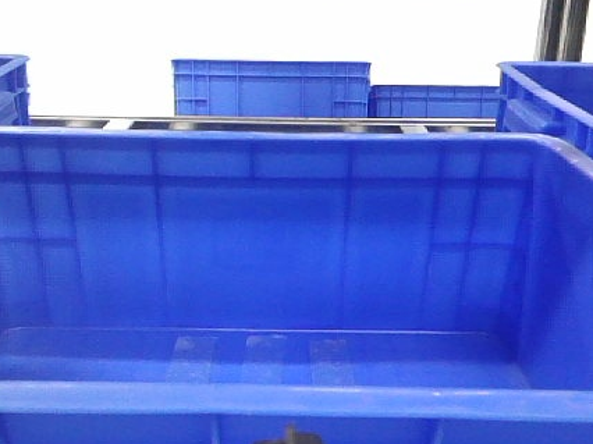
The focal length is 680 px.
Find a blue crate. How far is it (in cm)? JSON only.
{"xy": [244, 88], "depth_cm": 135.8}
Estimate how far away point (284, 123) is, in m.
1.067
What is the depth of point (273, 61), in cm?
134.2
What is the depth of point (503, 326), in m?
0.515
